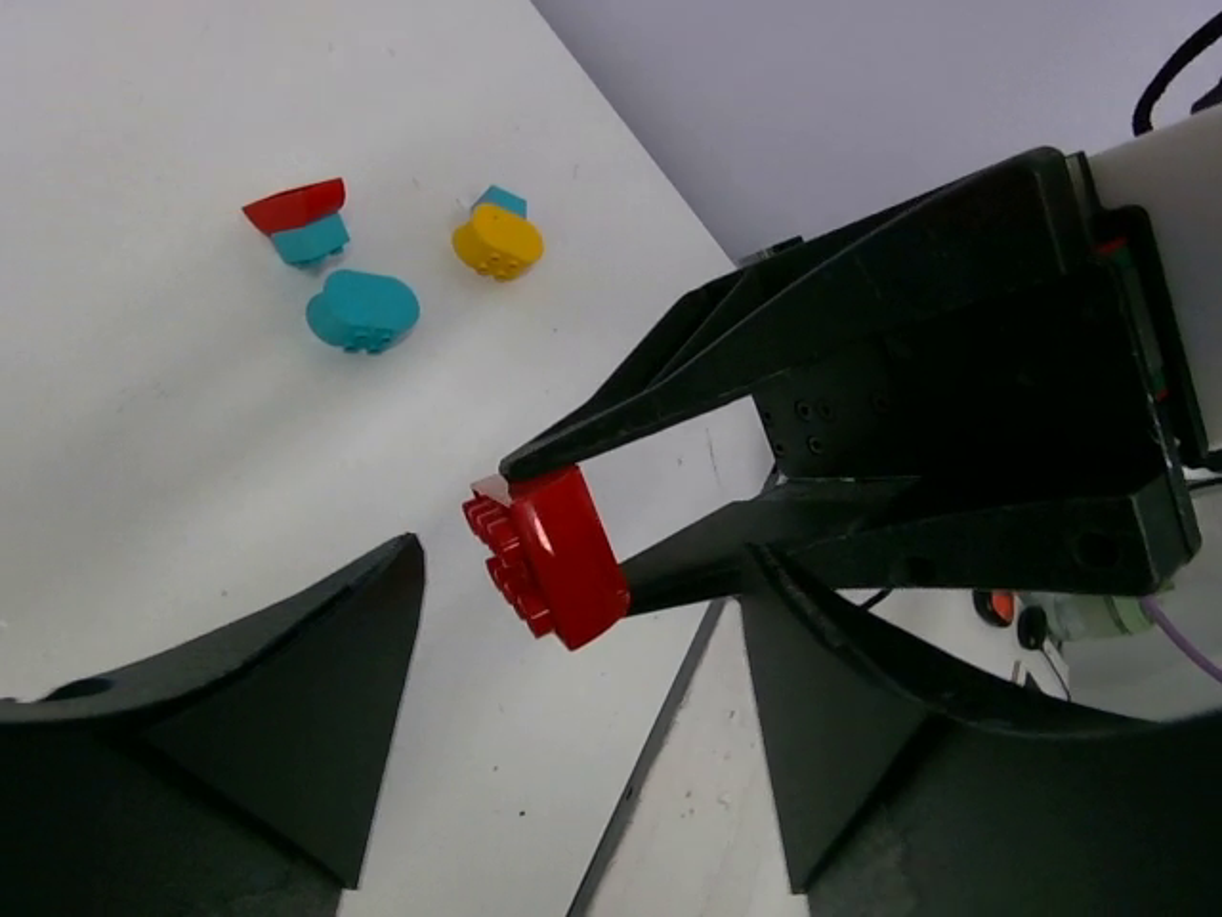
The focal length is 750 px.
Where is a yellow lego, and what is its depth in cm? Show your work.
Location: (499, 239)
Endpoints: (470, 220), (527, 267)
Size in the image = √((527 - 470)² + (267 - 220)²) = 74 px
Actual size ≈ 5.4 cm
Depth = focal length × actual size / size in the image = 750 × 5.4 / 74 = 54.7 cm
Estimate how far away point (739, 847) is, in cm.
56.1
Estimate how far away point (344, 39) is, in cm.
55.8
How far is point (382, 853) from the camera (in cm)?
39.9
